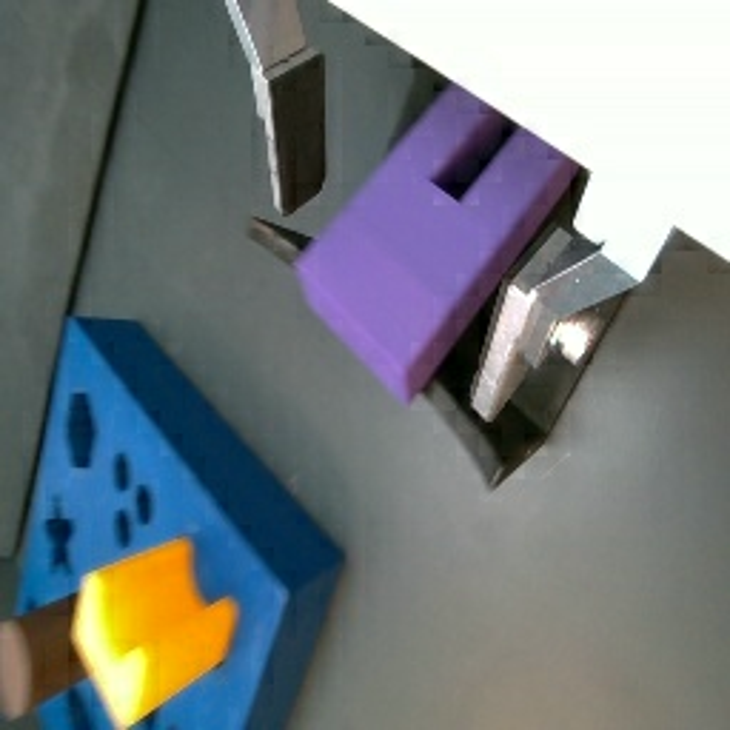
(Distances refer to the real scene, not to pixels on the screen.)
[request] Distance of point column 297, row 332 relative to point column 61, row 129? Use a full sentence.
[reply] The distance of point column 61, row 129 from point column 297, row 332 is about 258 mm.
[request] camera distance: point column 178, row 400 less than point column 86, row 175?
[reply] yes
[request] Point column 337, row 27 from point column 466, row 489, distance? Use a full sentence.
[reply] The direct distance between point column 337, row 27 and point column 466, row 489 works out to 200 mm.
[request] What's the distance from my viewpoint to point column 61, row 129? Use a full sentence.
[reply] The camera's distance to point column 61, row 129 comes out to 357 mm.
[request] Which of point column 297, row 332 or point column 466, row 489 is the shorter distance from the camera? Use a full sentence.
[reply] Of point column 297, row 332 and point column 466, row 489, nearest the camera position is point column 466, row 489.
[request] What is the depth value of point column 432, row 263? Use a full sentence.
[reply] From the lens, point column 432, row 263 is about 149 mm away.
